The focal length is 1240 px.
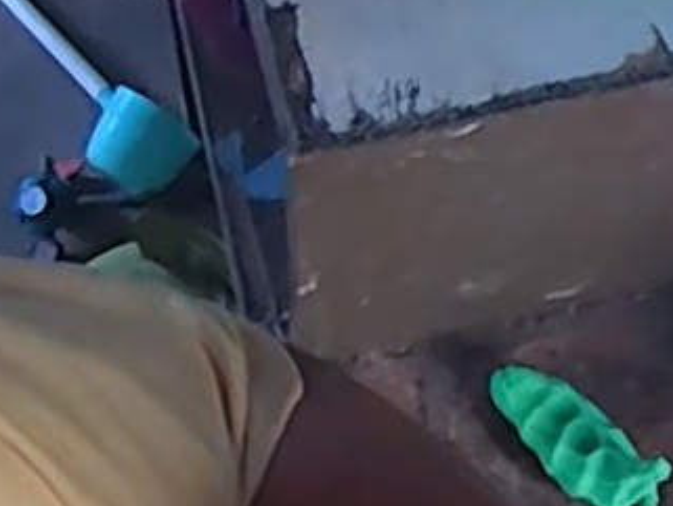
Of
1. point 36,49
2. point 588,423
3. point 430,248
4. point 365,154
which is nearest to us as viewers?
point 365,154

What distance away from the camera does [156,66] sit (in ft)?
5.427

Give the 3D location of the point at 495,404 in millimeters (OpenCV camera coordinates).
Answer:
(81, 77, 631)

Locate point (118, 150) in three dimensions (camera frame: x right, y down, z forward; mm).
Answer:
(-261, -124, 1493)

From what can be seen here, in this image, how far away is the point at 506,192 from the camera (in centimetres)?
50.3

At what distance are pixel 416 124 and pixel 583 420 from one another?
24.6 centimetres

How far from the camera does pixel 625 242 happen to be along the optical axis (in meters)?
0.597

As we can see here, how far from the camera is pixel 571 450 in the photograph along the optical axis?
2.007ft

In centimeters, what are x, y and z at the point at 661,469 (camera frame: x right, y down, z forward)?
(15.7, 10.4, 59.6)

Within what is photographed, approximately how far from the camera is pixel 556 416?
623 millimetres

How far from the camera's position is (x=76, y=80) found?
1553 millimetres

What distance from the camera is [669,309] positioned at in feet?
2.179

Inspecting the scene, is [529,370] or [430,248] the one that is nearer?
[430,248]

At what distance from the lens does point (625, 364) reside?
65.6 cm

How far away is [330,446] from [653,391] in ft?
1.173

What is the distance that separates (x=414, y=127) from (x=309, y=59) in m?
0.046

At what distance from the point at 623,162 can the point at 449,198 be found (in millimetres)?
74

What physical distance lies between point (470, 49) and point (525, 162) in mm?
54

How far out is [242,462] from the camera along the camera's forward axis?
13.00 inches

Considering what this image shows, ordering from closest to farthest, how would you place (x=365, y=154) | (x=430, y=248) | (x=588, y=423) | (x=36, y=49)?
(x=365, y=154) < (x=430, y=248) < (x=588, y=423) < (x=36, y=49)

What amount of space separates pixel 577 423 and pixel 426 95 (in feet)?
0.800

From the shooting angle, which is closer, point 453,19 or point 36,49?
point 453,19
